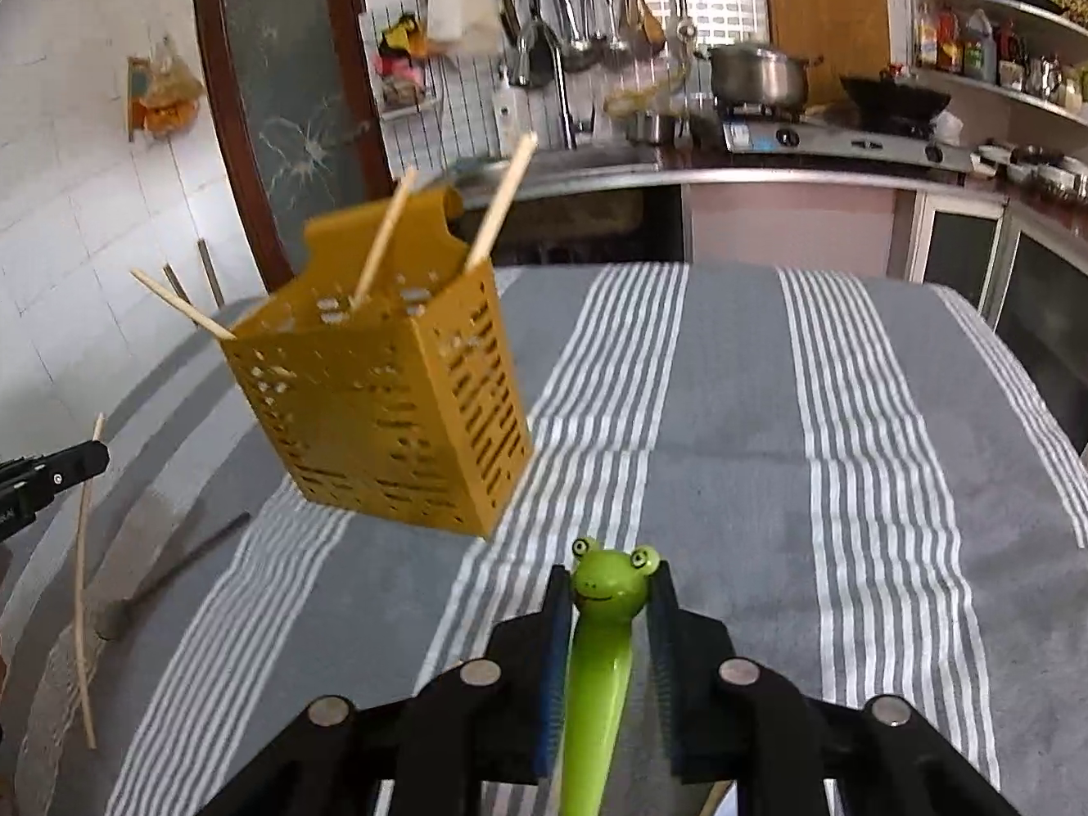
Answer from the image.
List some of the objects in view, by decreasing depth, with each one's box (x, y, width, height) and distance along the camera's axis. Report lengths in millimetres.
- silver cooking pot: [625, 110, 54, 37]; 1213 mm
- black wok: [840, 76, 110, 48]; 908 mm
- silver cooking pot: [708, 41, 113, 70]; 899 mm
- gas stove: [693, 117, 280, 58]; 898 mm
- wooden chopstick: [350, 166, 68, 146]; 225 mm
- wooden chopstick: [463, 133, 75, 140]; 220 mm
- yellow utensil holder: [220, 188, 312, 348]; 216 mm

